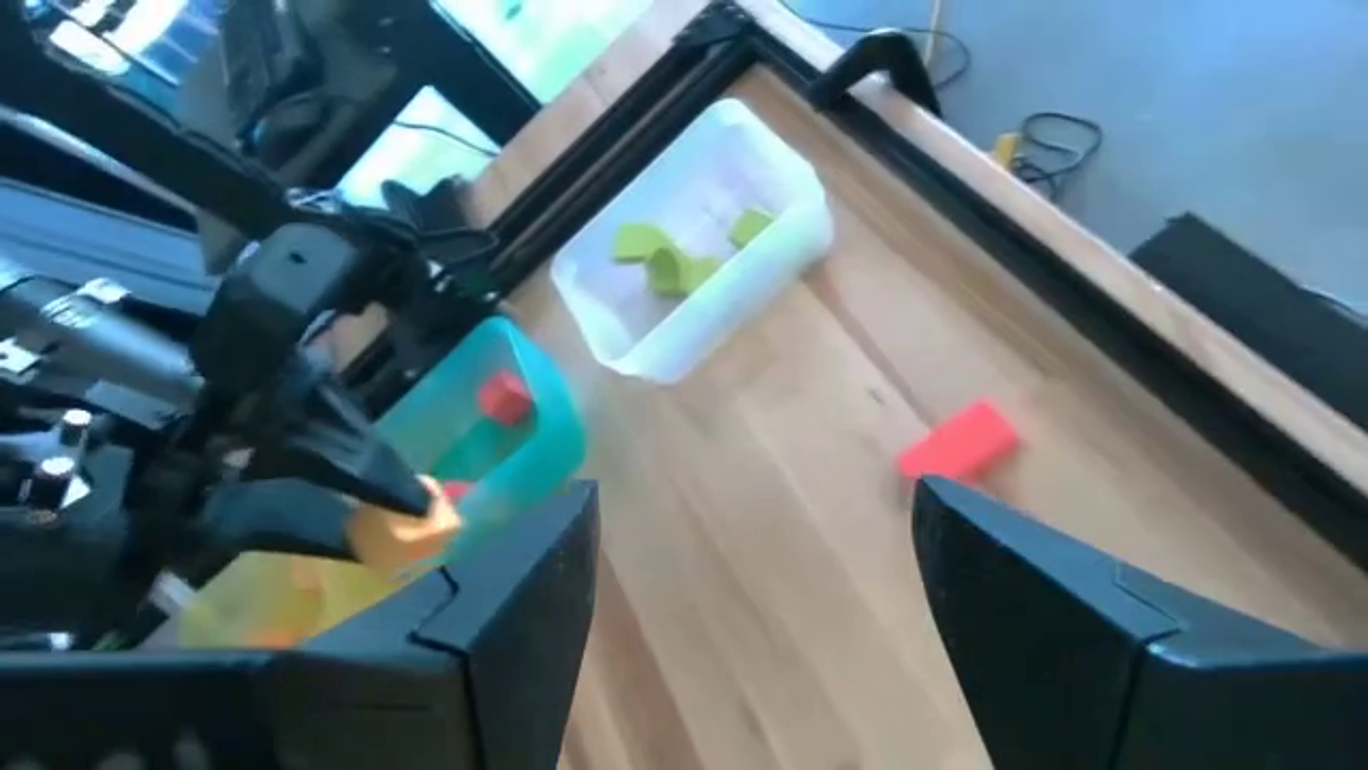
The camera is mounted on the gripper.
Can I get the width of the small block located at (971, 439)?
approx. 33 millimeters
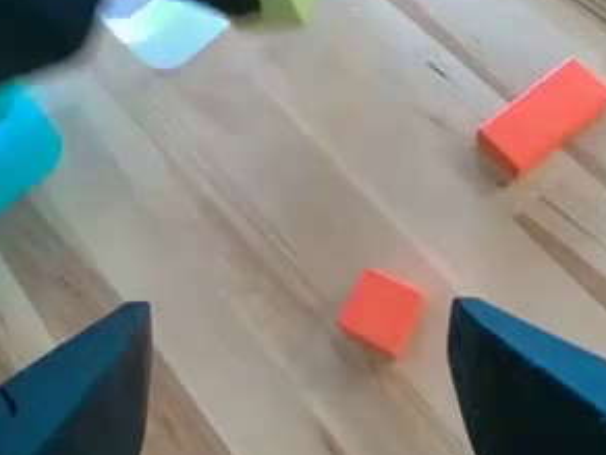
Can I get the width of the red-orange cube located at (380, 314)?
approx. 31 millimeters
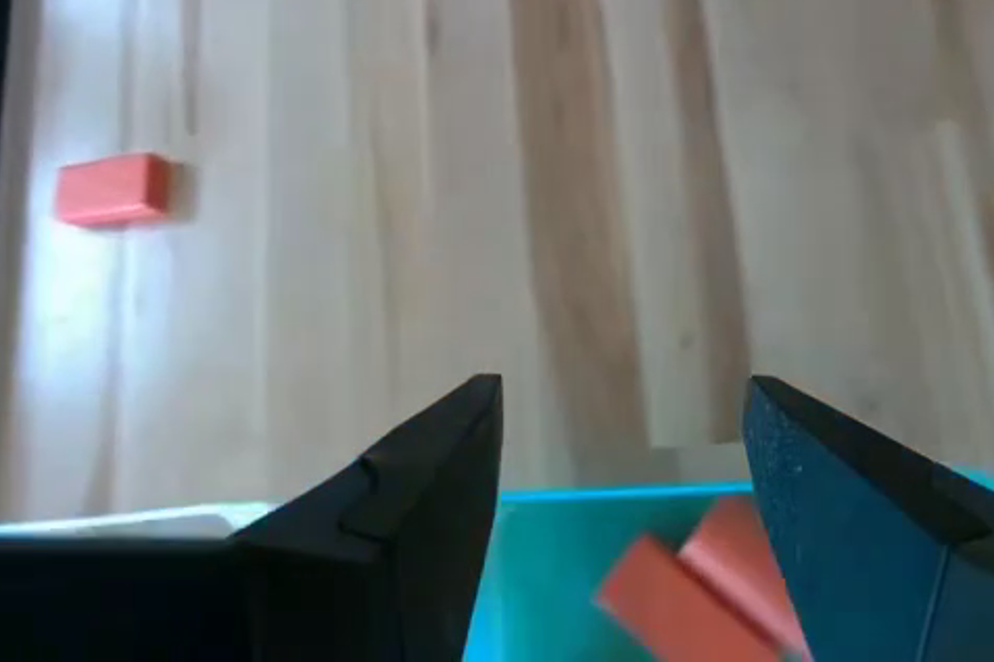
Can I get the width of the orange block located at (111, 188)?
approx. 35 millimeters
